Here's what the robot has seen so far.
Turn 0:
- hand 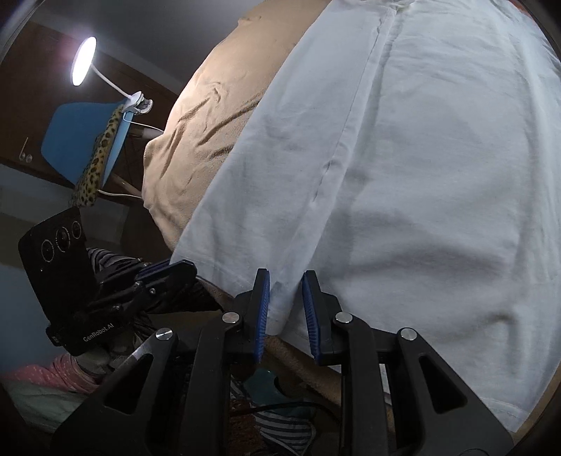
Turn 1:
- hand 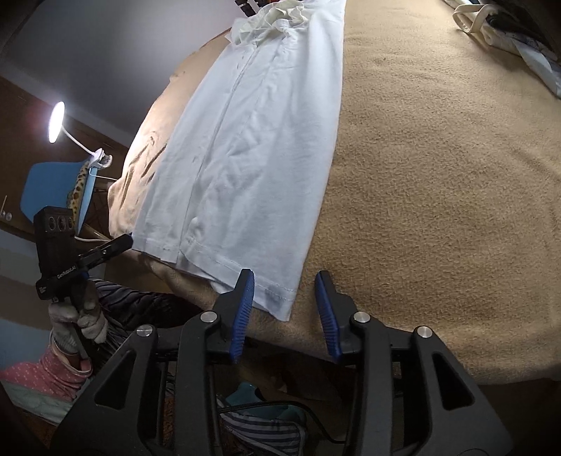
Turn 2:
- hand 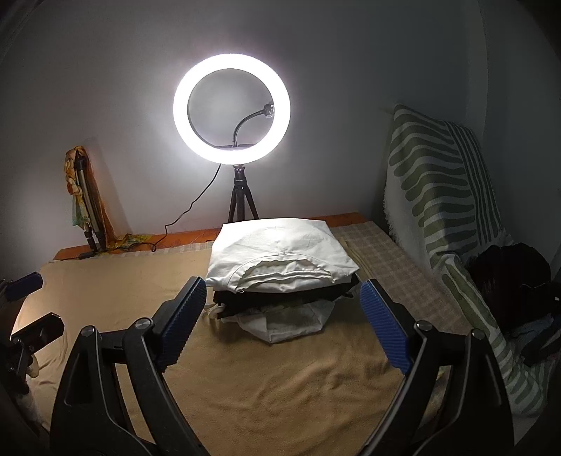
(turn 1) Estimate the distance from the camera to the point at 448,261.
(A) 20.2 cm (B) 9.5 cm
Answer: (B) 9.5 cm
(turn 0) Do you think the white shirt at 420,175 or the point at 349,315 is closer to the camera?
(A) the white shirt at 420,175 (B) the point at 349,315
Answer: (B) the point at 349,315
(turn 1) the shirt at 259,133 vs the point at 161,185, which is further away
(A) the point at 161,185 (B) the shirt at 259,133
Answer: (A) the point at 161,185
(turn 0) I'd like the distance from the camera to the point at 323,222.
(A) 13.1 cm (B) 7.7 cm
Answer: (A) 13.1 cm
